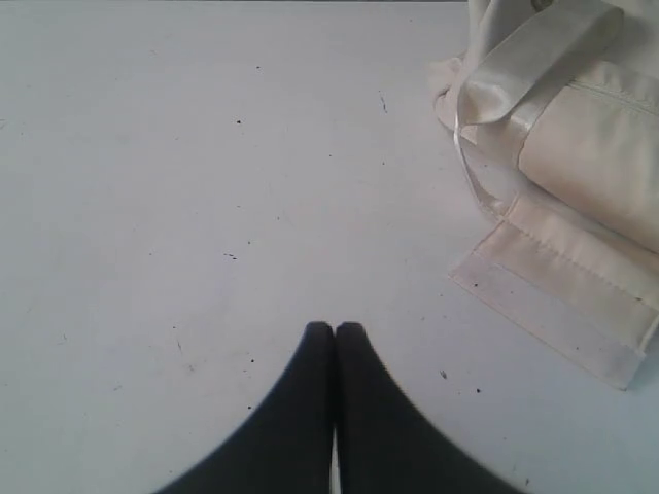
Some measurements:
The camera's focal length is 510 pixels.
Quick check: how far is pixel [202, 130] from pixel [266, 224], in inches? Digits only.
5.0
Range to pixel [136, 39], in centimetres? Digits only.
54.4
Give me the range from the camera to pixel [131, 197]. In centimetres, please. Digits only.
34.0
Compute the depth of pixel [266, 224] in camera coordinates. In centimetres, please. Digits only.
32.4
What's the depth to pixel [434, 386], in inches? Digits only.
9.5
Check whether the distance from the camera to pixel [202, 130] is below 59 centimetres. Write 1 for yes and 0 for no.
1
